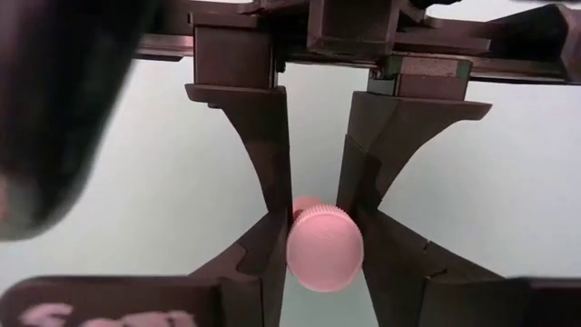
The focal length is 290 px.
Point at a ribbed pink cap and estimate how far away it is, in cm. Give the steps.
Position in the image: (324, 250)
Edge pixels: (318, 290), (332, 205)
Span in pixels = √((332 - 318)² + (290 - 205)²) = 86 px
True span ≈ 2.7 cm
Depth = focal length × true span / span in pixels = 290 × 2.7 / 86 = 9.1 cm
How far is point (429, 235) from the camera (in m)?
0.15
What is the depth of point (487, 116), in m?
0.18
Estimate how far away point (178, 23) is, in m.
0.08
